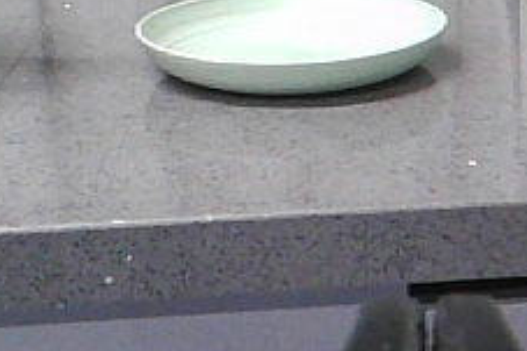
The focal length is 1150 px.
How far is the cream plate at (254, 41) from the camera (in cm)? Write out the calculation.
Physical size ≈ 17.9 cm
Edge pixels: (142, 41), (435, 41)
Size in the image = 435 − 142 = 293 px
Distance from the camera = focal length × physical size ÷ size in the image = 1150 × 17.9 ÷ 293 = 70.3 cm
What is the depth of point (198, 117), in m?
0.63
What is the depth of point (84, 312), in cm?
51.5
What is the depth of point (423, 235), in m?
0.52
